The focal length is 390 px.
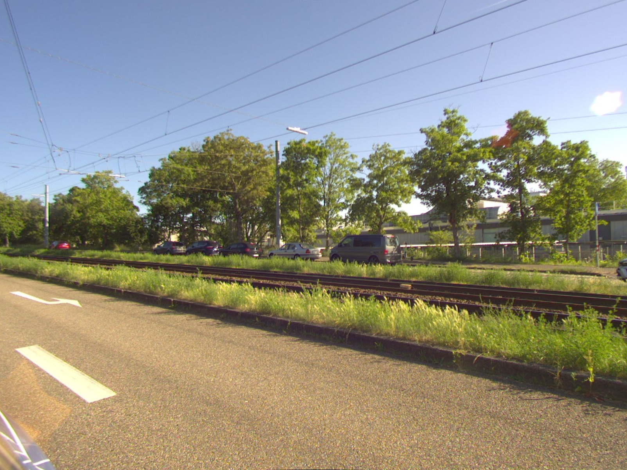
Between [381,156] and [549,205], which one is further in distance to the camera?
[381,156]

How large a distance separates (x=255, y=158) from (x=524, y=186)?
2421 centimetres

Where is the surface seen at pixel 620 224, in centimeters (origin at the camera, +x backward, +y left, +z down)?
(-3837, -3058, -101)

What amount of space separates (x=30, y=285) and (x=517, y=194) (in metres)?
27.9

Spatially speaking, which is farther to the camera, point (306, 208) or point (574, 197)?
point (306, 208)

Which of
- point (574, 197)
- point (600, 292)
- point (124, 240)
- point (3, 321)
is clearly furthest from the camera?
point (124, 240)

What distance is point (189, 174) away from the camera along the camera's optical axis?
48071 millimetres

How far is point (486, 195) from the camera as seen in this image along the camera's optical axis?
2620 centimetres

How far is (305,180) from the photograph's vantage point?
117 feet

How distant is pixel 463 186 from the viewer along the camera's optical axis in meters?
24.8

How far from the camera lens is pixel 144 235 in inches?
2537

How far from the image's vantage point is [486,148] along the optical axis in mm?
25041

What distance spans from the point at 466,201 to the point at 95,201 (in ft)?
197

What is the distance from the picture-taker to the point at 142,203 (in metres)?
49.6

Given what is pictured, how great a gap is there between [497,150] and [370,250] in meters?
11.0

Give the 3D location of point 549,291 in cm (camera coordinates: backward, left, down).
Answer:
(-1049, -640, 150)

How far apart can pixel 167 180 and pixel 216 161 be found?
11617mm

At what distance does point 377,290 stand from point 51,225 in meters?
81.8

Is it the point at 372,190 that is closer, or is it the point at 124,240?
the point at 372,190

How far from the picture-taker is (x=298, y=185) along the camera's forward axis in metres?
35.1

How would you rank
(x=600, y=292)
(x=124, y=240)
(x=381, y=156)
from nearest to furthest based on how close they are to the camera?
1. (x=600, y=292)
2. (x=381, y=156)
3. (x=124, y=240)

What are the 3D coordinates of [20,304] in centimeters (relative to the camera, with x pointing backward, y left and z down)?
(-950, 702, 162)

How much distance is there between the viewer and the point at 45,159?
2649 cm
